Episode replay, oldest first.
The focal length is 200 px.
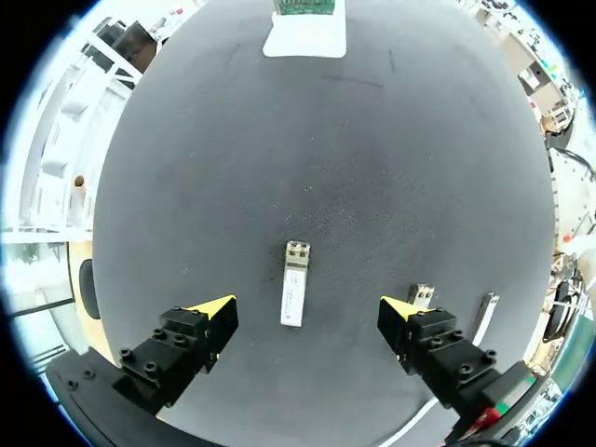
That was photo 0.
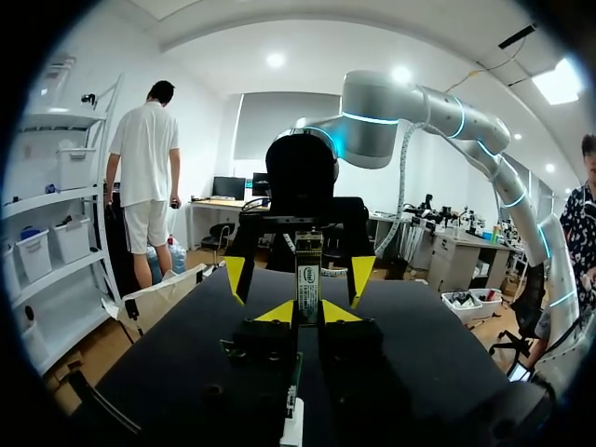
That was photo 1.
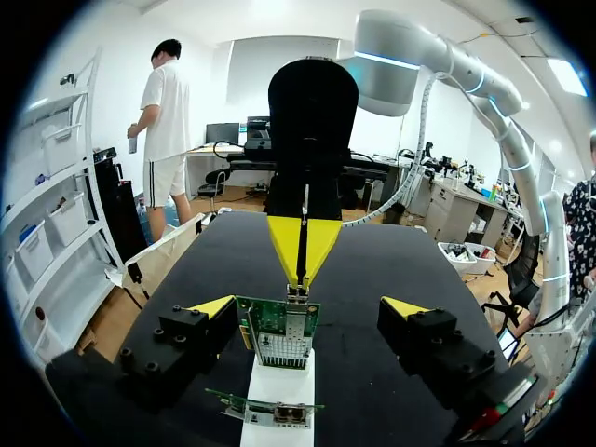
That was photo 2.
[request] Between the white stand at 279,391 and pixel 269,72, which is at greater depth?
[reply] I'd go with pixel 269,72.
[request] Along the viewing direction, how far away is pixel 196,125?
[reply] Close to 2.256 m.
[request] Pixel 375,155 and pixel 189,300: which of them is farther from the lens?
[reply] Pixel 375,155 is more distant.
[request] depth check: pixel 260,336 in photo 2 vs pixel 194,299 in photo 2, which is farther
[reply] The more distant is pixel 194,299 in photo 2.
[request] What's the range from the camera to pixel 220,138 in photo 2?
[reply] Looks like 2.611 m.
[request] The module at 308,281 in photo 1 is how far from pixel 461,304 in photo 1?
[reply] Roughly 1.960 m.
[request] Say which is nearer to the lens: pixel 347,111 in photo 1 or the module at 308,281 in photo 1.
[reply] The module at 308,281 in photo 1, by the look of it.
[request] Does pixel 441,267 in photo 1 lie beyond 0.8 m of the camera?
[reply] Yep.
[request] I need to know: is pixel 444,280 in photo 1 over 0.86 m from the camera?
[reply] Yep.
